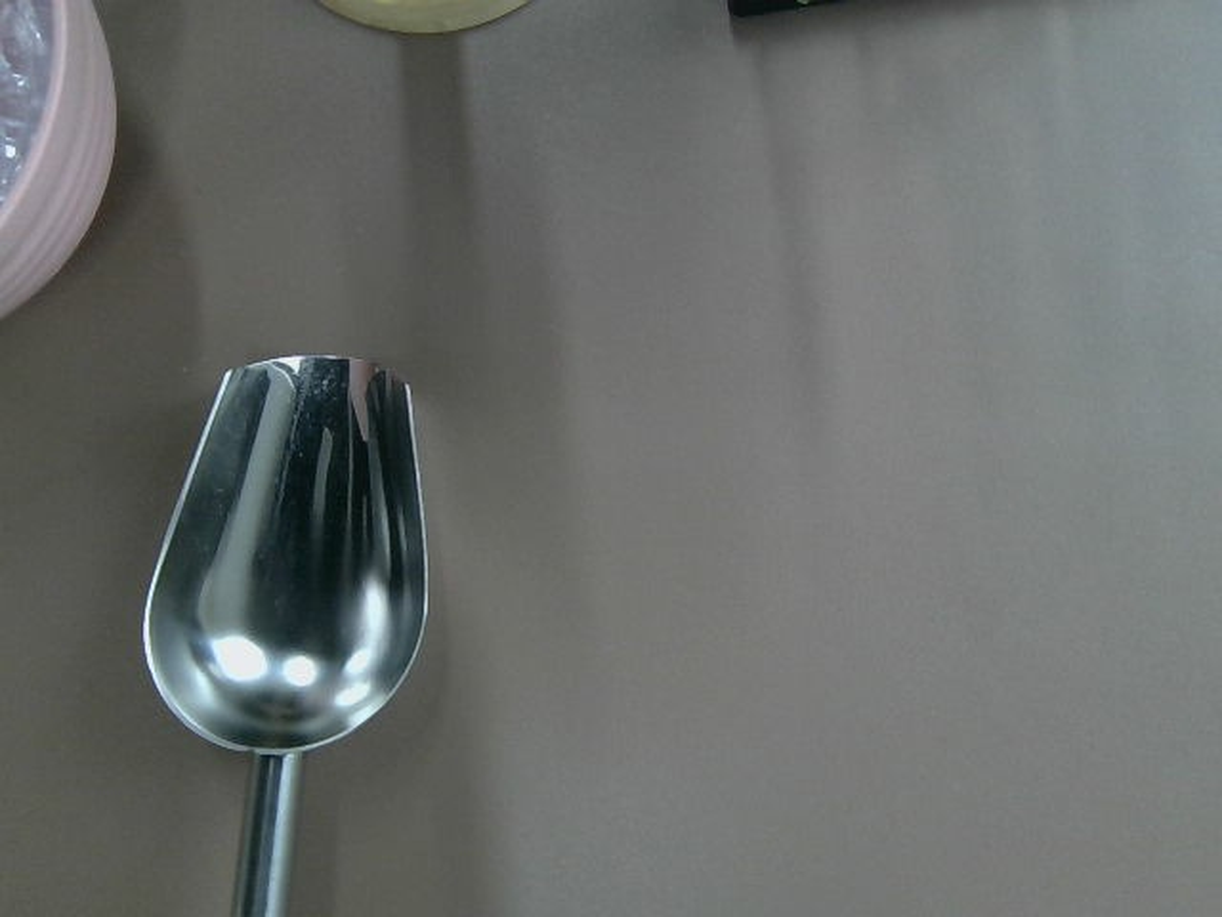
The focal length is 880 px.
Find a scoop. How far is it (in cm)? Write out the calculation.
Location: (287, 593)
Opposite edges: (150, 588), (406, 673)
Apparent span = √((406 − 150)² + (673 − 588)²) = 270 px
Real span ≈ 9.6 cm
Depth = focal length × real span ÷ apparent span = 880 × 9.6 ÷ 270 = 31.3 cm
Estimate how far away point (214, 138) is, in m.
0.36
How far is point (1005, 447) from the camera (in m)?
0.36
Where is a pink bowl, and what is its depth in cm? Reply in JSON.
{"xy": [48, 211], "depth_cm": 28.1}
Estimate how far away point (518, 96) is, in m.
0.37
